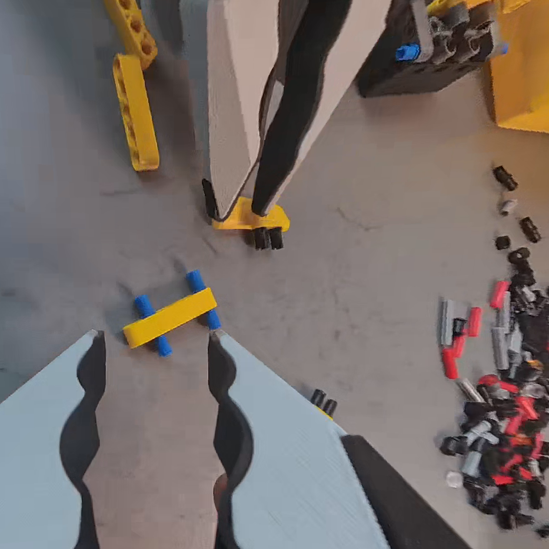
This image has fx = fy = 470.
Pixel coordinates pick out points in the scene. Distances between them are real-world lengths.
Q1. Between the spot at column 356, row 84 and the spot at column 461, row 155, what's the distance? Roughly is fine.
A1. It's about 77 mm.

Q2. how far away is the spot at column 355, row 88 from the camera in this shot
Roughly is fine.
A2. Roughly 264 mm from the viewpoint.

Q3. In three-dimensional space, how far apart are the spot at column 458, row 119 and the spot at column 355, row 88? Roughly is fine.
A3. I get 75 mm.

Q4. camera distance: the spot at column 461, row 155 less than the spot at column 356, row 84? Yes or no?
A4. No

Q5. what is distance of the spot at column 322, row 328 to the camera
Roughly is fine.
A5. I'd say 224 mm.

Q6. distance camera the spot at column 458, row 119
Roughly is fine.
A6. 310 mm from the camera.

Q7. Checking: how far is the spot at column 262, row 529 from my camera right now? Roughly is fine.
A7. I'd say 69 mm.

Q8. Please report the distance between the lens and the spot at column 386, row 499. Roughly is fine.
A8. I'd estimate 80 mm.

